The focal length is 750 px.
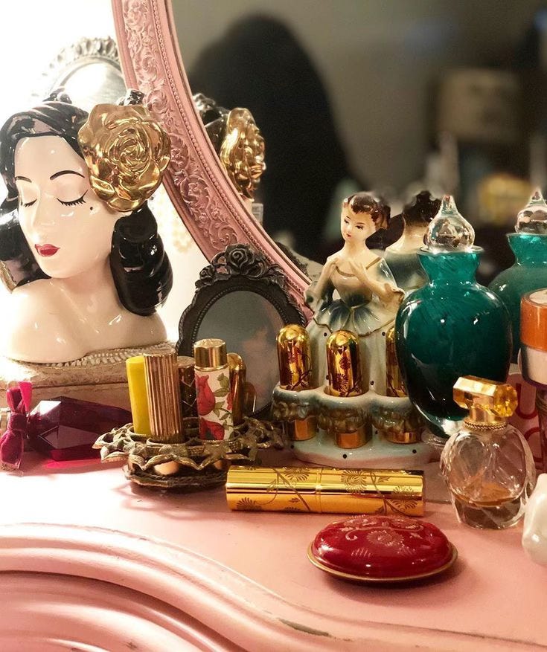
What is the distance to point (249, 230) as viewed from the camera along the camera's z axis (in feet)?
2.93

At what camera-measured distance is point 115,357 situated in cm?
81

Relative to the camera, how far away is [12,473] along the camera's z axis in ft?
2.38

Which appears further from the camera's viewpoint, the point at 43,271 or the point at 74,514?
the point at 43,271

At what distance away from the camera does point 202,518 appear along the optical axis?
1.96ft

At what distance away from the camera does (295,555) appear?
0.53 m

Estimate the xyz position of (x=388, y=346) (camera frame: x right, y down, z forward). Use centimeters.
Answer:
(10, 2, 65)

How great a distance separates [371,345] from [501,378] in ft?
0.38

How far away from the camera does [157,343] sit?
869 mm

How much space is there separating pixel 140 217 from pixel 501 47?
1.36ft

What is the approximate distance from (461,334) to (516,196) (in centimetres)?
26

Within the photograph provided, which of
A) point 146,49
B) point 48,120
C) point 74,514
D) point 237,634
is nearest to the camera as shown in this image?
point 237,634

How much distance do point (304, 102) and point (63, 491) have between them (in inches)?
19.4

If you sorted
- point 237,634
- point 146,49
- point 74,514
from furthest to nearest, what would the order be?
point 146,49, point 74,514, point 237,634

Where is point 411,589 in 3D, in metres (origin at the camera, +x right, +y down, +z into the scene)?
(0.09, 0.17, 0.48)

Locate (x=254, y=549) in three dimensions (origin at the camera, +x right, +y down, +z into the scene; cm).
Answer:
(-1, 16, 54)

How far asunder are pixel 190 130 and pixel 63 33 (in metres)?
0.28

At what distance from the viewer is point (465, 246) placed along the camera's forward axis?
602mm

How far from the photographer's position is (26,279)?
0.83 meters

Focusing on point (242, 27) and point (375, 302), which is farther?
point (242, 27)

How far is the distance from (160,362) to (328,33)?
16.8 inches

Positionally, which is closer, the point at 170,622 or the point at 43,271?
the point at 170,622

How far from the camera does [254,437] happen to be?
0.66m
